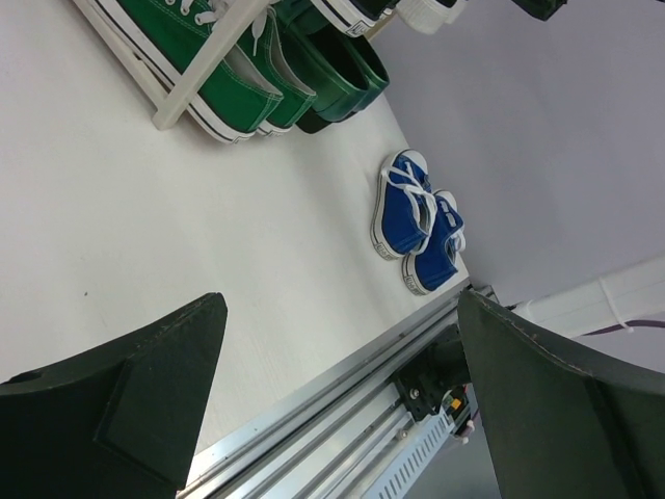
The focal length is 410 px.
measured depth of the spot at 272,325 (centimeters) = 42.5
measured depth of the blue sneakers at 421,218 (centimeters) = 61.0
measured depth of the spot at 349,169 (centimeters) = 63.6
measured depth of the spot at 648,82 (centimeters) = 62.6
measured depth of the spot at 357,117 (centimeters) = 71.7
measured depth of the spot at 113,112 (centimeters) = 38.6
the spot at 607,41 distance from lens (centimeters) = 64.4
depth of the spot at 582,50 (centimeters) = 66.5
